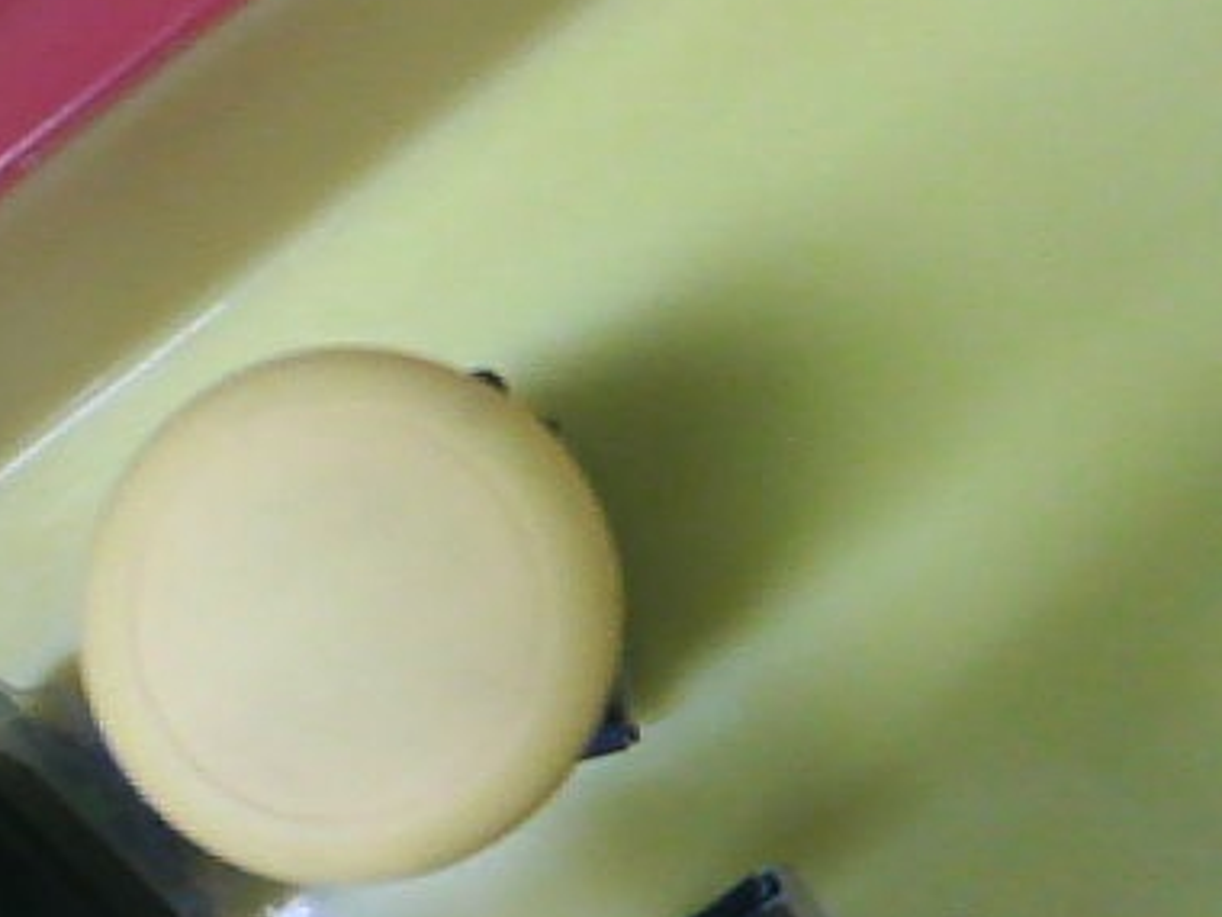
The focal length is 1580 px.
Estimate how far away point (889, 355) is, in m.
0.187
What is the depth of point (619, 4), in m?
0.188
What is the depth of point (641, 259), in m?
0.187
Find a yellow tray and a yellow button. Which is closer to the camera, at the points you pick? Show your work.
Yellow tray: at (1136, 355), depth ≈ 18.6 cm
Yellow button: at (358, 596), depth ≈ 11.3 cm
Depths: 11.3 < 18.6
Closer: yellow button
